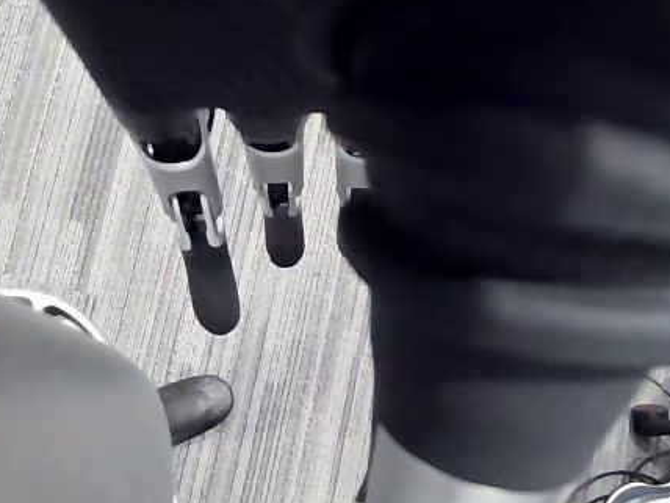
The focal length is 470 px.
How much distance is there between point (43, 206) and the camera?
55.5cm

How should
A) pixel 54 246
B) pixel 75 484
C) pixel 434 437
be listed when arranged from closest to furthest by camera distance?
1. pixel 434 437
2. pixel 75 484
3. pixel 54 246

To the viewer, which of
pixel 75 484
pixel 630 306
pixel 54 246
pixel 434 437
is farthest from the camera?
pixel 54 246

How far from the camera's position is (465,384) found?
0.066m

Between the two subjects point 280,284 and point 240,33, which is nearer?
point 240,33

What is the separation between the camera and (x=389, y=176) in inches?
2.62

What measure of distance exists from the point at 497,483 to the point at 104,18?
9.0 centimetres

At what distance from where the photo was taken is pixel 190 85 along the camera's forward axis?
0.273ft

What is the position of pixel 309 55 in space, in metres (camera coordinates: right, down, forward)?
(-0.004, -0.027, 0.070)

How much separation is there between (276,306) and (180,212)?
19.11 inches

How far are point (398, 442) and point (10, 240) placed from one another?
59.7 cm

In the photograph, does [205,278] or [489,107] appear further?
[205,278]

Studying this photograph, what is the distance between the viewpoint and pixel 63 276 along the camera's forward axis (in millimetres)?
555

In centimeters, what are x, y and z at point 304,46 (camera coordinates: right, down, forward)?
(-0.4, -2.8, 6.9)

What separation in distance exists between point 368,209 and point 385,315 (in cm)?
1.7

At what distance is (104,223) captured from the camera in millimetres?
571

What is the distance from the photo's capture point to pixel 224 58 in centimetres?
7.6

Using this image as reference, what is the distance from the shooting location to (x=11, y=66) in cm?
56.9

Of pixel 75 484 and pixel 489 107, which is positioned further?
pixel 75 484

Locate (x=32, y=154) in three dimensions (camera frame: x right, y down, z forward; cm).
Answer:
(-34.5, -10.7, 56.1)

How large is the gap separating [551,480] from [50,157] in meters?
0.631

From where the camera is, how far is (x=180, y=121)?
0.324ft

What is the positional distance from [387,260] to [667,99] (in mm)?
39
